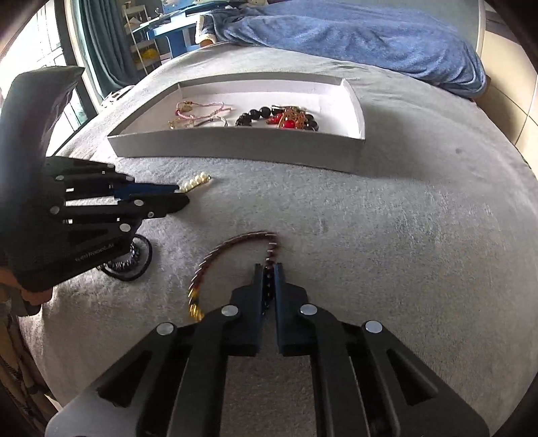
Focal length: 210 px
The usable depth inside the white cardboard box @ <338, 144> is 33 mm.
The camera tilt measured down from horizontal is 54°.
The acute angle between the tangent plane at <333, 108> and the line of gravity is 87°.
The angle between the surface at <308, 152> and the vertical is 3°.
